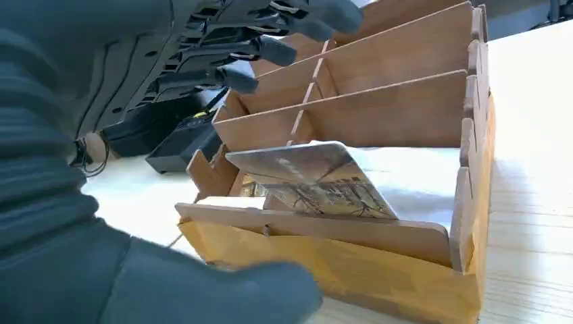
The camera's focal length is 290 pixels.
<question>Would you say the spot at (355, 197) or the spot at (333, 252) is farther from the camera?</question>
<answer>The spot at (333, 252)</answer>
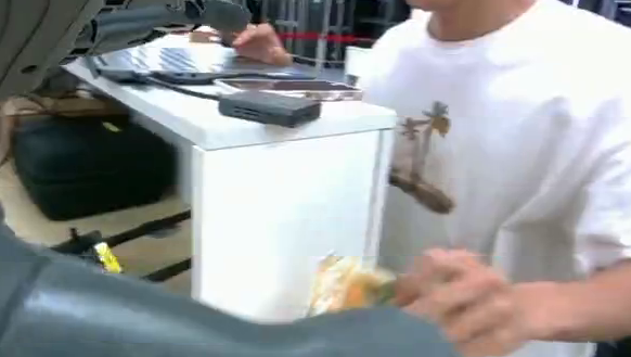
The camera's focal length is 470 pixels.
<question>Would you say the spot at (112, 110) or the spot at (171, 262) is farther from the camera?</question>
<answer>The spot at (112, 110)</answer>
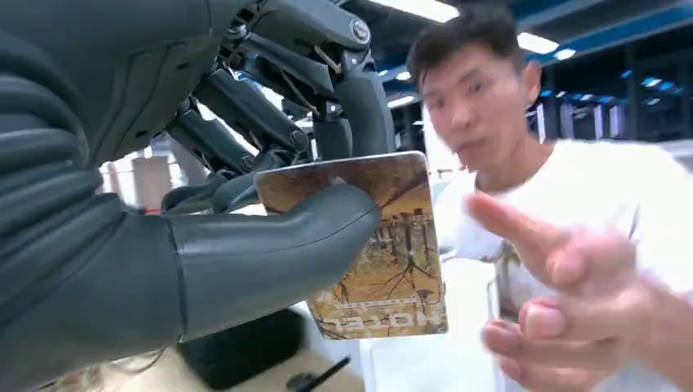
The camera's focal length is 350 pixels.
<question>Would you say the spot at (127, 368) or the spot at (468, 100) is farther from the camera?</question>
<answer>The spot at (127, 368)</answer>
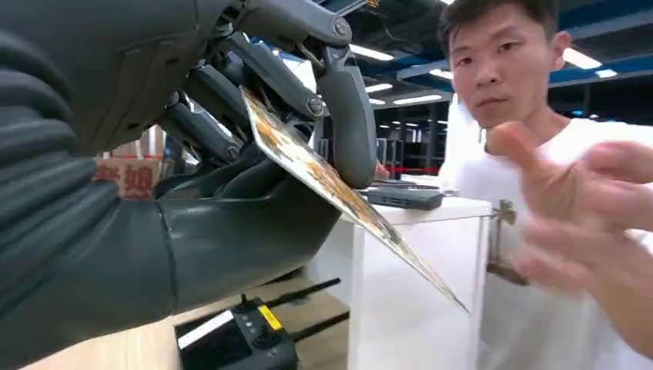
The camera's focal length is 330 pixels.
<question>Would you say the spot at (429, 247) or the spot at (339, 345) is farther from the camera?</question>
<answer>The spot at (339, 345)</answer>
